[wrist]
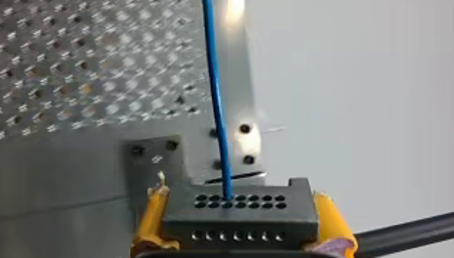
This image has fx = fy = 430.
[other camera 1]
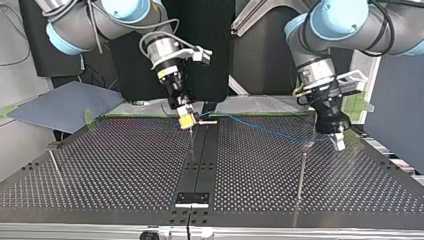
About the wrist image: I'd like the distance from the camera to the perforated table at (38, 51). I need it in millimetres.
around 372 mm

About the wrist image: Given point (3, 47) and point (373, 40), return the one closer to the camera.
point (3, 47)

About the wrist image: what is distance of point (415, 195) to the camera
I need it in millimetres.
around 490 mm

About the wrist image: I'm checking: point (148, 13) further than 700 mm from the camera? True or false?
false

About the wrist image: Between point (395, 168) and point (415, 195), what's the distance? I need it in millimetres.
around 43 mm

